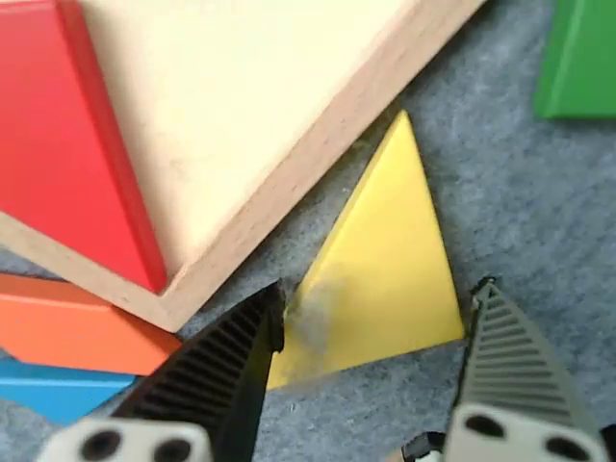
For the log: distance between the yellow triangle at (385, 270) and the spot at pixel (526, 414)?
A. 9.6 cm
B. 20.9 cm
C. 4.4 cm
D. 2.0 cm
C
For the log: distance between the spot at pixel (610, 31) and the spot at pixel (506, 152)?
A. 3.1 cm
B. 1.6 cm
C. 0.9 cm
A
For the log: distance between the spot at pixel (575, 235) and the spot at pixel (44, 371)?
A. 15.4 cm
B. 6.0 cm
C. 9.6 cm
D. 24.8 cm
A
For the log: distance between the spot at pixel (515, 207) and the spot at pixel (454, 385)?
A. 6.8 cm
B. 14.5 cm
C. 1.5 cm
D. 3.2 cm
A
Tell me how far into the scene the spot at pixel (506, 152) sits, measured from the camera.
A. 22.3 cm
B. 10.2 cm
B
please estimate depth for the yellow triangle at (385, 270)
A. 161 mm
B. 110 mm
B
